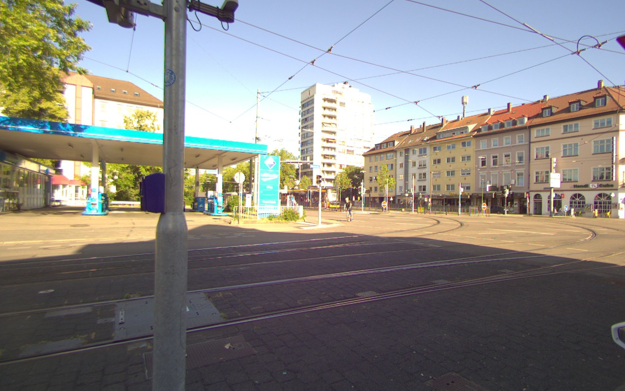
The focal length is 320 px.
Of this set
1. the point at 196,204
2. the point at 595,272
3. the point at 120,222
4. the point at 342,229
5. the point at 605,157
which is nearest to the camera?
the point at 595,272

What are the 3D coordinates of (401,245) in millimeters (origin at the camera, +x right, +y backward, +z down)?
(2616, -9488, 1422)

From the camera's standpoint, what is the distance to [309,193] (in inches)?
2003

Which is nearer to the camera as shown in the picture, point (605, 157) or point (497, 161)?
point (605, 157)

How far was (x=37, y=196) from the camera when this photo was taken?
1253 inches

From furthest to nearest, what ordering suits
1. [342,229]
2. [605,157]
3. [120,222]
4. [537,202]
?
[537,202], [605,157], [120,222], [342,229]

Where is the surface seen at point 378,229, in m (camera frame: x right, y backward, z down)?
(2.97, -14.50, 1.48)

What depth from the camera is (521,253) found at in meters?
8.63

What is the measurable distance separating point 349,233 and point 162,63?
11713 mm

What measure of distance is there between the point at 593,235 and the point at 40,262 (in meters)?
18.6

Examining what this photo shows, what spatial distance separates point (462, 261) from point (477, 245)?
313cm

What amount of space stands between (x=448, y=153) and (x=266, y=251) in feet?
223

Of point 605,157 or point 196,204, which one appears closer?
point 196,204

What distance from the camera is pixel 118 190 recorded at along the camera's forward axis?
48.4 meters

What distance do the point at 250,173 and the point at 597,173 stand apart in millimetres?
52125

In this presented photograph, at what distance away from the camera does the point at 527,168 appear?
54876mm

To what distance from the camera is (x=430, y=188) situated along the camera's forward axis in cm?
7196

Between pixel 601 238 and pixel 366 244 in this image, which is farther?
pixel 601 238

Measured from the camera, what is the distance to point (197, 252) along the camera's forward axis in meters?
7.91

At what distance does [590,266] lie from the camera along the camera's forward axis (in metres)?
6.90

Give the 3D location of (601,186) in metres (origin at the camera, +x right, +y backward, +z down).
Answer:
(41.37, -46.25, -1.15)

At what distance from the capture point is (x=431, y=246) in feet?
31.2

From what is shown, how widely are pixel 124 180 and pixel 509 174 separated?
62130mm
